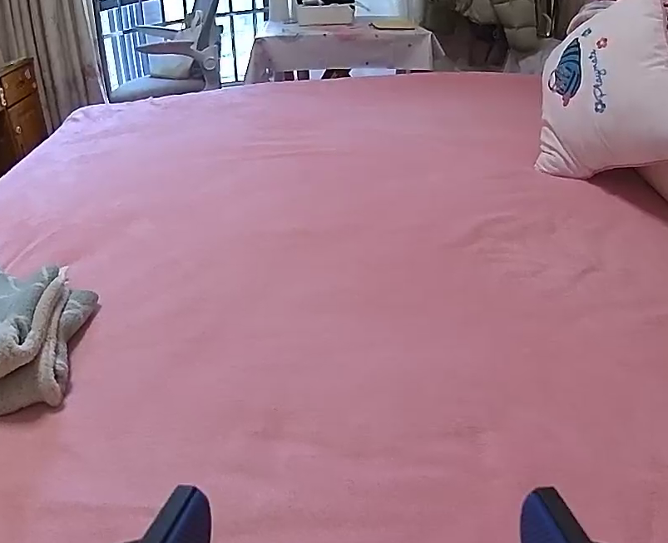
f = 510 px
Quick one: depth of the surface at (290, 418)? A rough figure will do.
around 458 mm

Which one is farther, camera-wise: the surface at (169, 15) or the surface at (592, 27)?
the surface at (169, 15)

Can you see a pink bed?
yes

